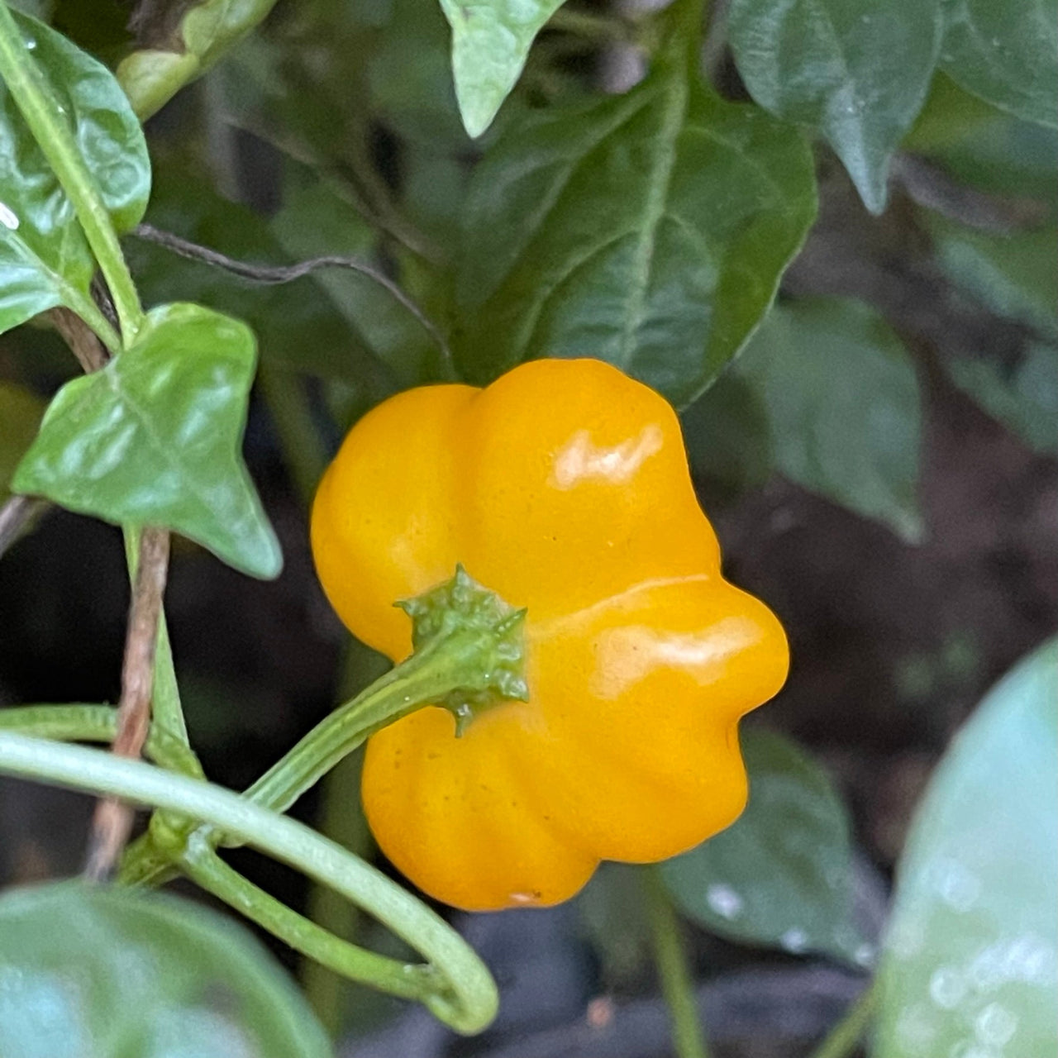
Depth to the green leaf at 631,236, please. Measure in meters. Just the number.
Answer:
0.176
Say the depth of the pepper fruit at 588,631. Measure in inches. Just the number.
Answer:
6.5
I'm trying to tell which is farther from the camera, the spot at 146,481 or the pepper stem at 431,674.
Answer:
pepper stem at 431,674
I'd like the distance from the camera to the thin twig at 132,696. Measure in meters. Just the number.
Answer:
0.139
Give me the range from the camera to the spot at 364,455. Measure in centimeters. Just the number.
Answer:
16.9
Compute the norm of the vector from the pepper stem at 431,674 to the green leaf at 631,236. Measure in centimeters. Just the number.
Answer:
4.9
